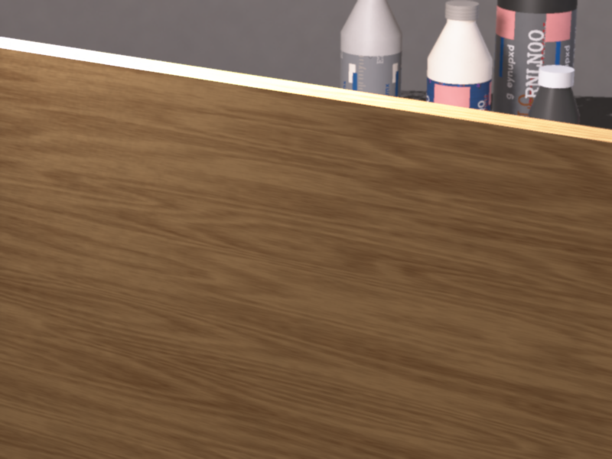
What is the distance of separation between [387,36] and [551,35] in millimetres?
156

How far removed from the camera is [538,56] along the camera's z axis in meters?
1.555

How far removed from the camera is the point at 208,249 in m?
0.880

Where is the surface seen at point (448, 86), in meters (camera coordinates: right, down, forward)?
(0.129, -0.129, 1.493)

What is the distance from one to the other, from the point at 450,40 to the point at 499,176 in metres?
0.728

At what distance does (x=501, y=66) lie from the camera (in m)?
1.579

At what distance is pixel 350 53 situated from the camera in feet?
5.242

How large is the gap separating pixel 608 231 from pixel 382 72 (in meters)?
0.857

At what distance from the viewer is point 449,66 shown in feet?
4.879

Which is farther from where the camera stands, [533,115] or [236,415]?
[533,115]

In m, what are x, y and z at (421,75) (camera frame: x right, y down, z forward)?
(0.334, -0.444, 4.770)

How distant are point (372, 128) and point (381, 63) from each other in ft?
2.611

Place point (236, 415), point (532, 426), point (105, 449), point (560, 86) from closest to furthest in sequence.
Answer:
1. point (532, 426)
2. point (236, 415)
3. point (105, 449)
4. point (560, 86)

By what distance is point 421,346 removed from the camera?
2.713 ft

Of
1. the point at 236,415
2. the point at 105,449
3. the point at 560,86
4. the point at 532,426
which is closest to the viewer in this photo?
the point at 532,426

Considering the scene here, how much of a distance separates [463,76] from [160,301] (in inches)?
25.43

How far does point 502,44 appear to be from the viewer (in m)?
1.572

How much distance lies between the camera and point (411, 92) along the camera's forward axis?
476.2 centimetres

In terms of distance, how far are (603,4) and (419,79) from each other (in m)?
0.562

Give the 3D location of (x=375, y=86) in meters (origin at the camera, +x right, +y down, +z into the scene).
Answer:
(0.068, -0.138, 1.600)

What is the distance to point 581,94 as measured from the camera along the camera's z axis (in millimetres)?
4742
